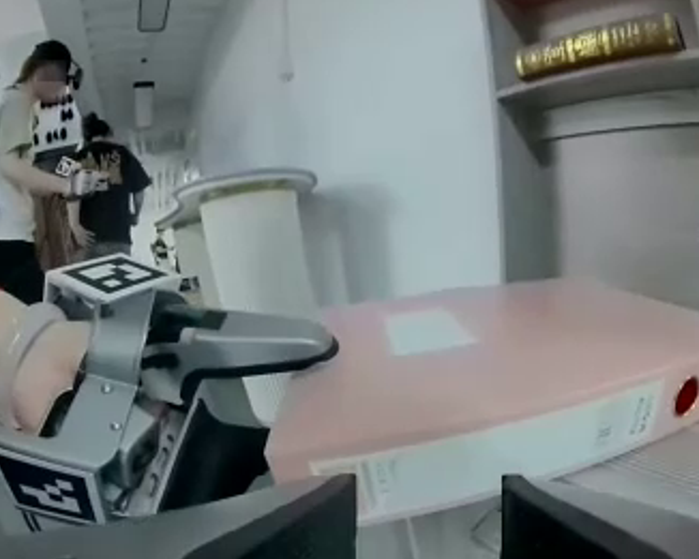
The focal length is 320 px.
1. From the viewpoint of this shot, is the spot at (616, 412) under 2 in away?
No.
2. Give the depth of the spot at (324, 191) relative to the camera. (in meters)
1.288 m.
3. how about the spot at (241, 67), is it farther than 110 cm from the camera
Yes.
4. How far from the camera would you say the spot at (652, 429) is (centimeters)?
12.6 cm.
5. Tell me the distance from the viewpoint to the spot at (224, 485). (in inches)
6.9 in.
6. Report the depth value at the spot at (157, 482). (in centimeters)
14.9 cm.
